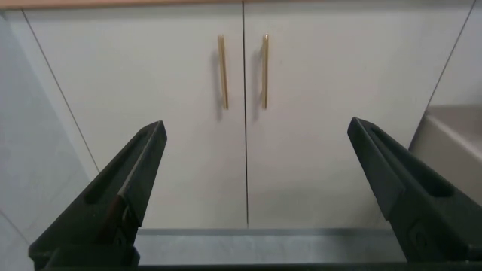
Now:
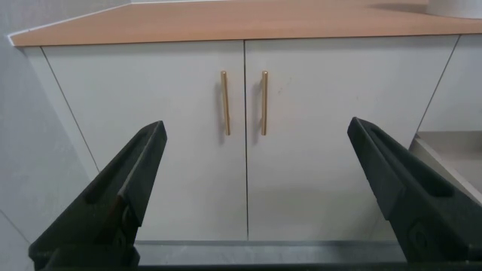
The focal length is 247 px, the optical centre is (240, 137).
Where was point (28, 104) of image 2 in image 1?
[11, 74]
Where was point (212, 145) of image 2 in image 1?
[209, 123]
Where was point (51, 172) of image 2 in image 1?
[37, 149]
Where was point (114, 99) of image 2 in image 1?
[105, 71]
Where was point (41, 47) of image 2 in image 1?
[23, 11]
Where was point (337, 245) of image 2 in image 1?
[340, 234]
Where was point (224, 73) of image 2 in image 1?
[221, 38]
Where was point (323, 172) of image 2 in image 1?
[327, 152]
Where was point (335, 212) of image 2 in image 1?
[339, 197]
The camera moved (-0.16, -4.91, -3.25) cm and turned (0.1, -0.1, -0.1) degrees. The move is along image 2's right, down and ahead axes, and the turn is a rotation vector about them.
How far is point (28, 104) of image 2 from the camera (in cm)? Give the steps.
Same point in image 1: (11, 74)
Lens distortion: small
With the camera's turn undone = (11, 74) rotated by (-0.1, 0.1, 0.1) degrees = (12, 74)
Shift in y = 74 − 104 = -30 px
Pixels from centre = 74 − 137 = -63 px
Depth = (focal length × move down − pixels from centre × move ahead) ÷ shift = (247 × (-4.91) − (-63) × (-3.25)) ÷ (-30) = (-1212.77 − 204.75) ÷ (-30) = -1417.52 ÷ (-30) = 47.3 cm
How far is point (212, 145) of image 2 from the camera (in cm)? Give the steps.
Same point in image 1: (209, 123)
Lens distortion: small
With the camera's turn undone = (209, 123) rotated by (-0.1, 0.1, 0.1) degrees = (209, 123)
Shift in y = 123 − 145 = -22 px
Pixels from centre = 123 − 137 = -14 px
Depth = (focal length × move down − pixels from centre × move ahead) ÷ shift = (247 × (-4.91) − (-14) × (-3.25)) ÷ (-22) = (-1212.77 − 45.5) ÷ (-22) = -1258.27 ÷ (-22) = 57.2 cm
